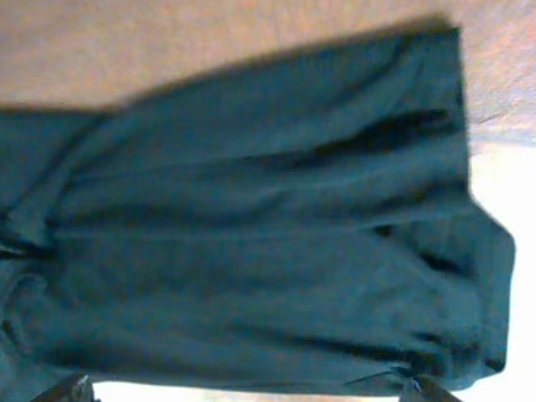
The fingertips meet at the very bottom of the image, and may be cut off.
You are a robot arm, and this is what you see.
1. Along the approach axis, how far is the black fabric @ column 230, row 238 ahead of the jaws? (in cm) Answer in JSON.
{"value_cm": 26.9}
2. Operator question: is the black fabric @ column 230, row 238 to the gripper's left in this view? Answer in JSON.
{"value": true}
